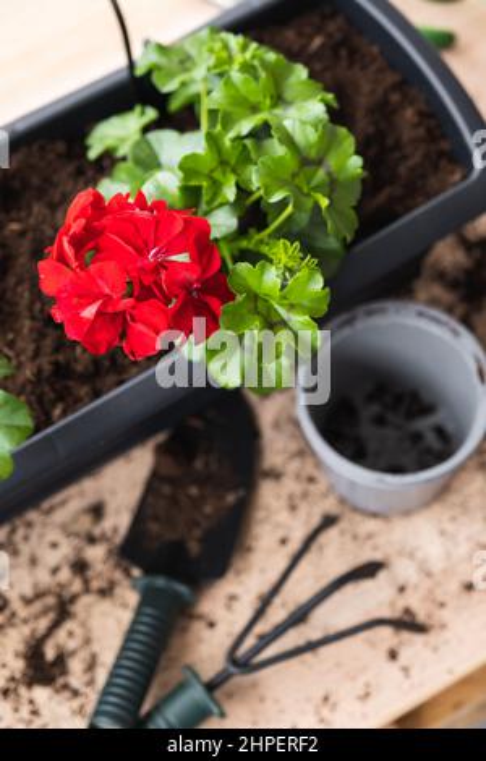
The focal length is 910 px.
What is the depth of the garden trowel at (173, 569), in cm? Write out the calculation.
Opposite edges: (237, 391), (109, 728)
Actual size ≈ 33.1 cm
Apparent size = √((237 - 109)² + (728 - 391)²) = 360 px
Depth = focal length · actual size / apparent size = 910 · 33.1 / 360 = 83.7 cm
